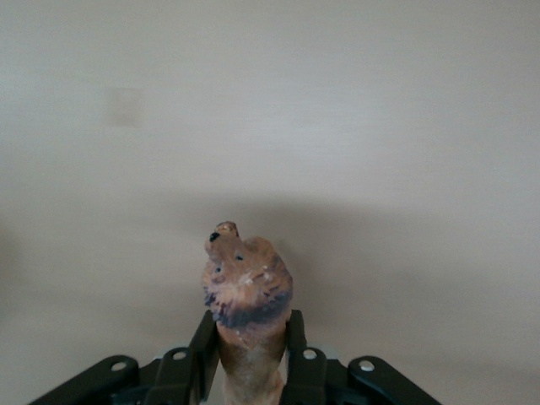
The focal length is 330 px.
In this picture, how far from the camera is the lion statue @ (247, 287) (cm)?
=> approx. 10.8 centimetres
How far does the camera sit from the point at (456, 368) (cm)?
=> approx. 25.2 centimetres
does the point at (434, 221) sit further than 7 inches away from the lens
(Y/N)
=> Y
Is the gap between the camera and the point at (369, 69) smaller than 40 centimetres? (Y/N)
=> Y
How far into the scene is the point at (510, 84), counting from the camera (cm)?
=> approx. 22.4 centimetres
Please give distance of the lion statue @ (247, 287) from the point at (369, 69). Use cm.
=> approx. 18.9 centimetres
